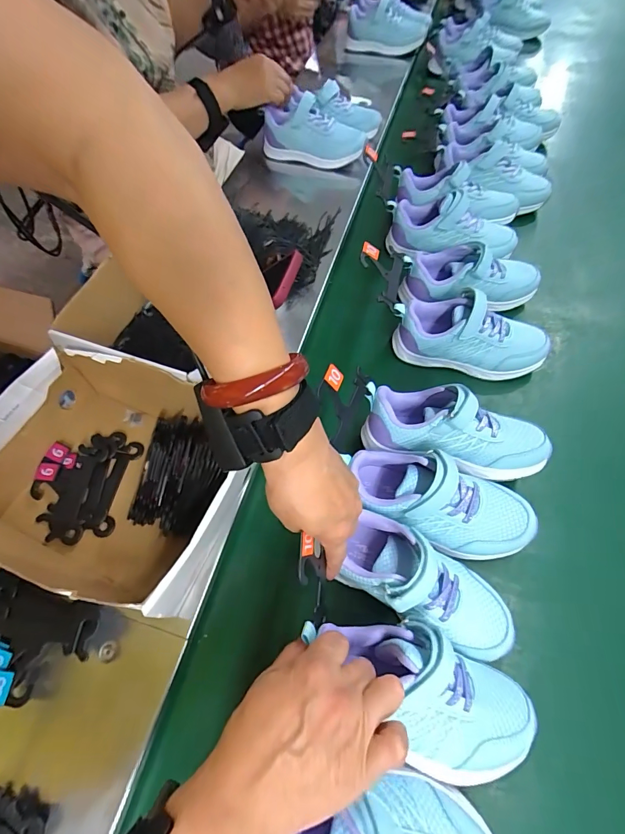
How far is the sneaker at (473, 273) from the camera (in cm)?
53.5
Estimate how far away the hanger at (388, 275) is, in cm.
48.9
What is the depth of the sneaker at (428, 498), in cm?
38.7
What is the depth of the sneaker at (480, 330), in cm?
48.9
